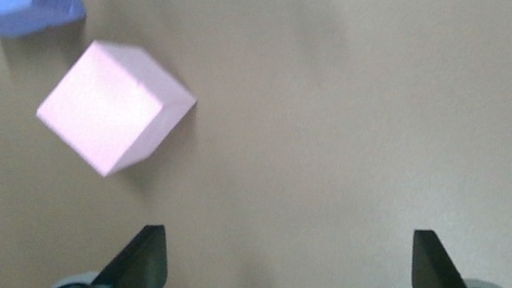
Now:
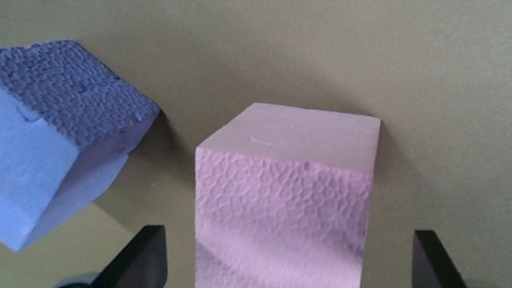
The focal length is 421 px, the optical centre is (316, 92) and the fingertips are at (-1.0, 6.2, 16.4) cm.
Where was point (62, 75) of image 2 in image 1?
out of view
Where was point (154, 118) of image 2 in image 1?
[78, 18]
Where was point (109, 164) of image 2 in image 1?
[34, 23]
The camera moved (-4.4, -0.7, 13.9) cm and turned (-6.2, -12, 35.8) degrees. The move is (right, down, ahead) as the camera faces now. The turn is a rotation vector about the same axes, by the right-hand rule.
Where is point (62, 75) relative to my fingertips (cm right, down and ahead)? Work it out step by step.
Same point in image 1: out of view, so can't triangulate
Depth by eye ≈ 18.1 cm
Right of the camera = (x - centre x) · depth / focal length = (62 - 316) · 18.1 / 421 = -10.9 cm
Down from the camera = (y - centre y) · depth / focal length = (75 - 92) · 18.1 / 421 = -0.7 cm
Offset = (right, down, depth) - fingertips = (-10.9, -0.7, 18.1) - (-1.0, 6.2, 16.4) = (-9.9, -6.9, 1.7) cm
Is that point where the fingertips would close? no
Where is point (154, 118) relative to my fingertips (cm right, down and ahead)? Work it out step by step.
Same point in image 1: (78, 18)
Lens distortion: small, but the parallax is too slight for a reliable depth
Depth by eye ≈ 20.6 cm
Right of the camera = (x - centre x) · depth / focal length = (154 - 316) · 20.6 / 421 = -7.9 cm
Down from the camera = (y - centre y) · depth / focal length = (118 - 92) · 20.6 / 421 = 1.3 cm
Offset = (right, down, depth) - fingertips = (-7.9, 1.3, 20.6) - (-1.0, 6.2, 16.4) = (-6.9, -4.9, 4.2) cm
Is that point where the fingertips would close? no
